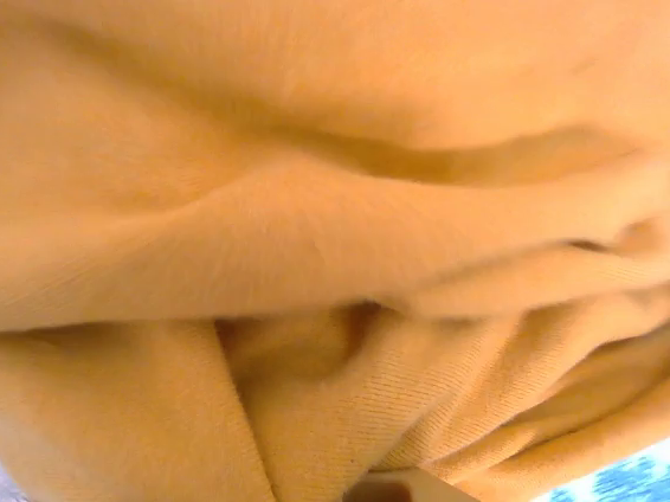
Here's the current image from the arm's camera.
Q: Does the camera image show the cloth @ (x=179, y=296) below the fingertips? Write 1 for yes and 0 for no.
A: 0
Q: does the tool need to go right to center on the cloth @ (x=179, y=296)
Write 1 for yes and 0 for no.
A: 0
